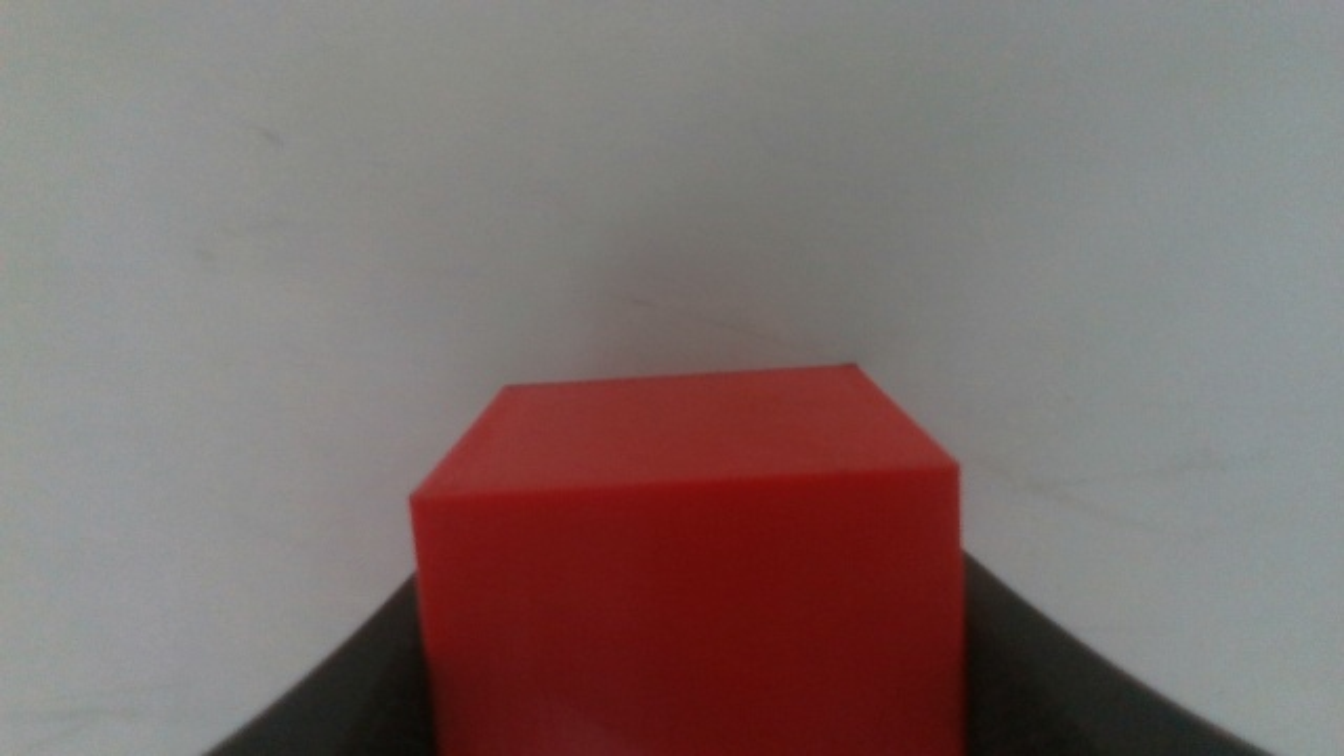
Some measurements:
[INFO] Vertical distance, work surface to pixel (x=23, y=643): 0.0 cm
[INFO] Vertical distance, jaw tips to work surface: 3.7 cm
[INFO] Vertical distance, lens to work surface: 15.1 cm
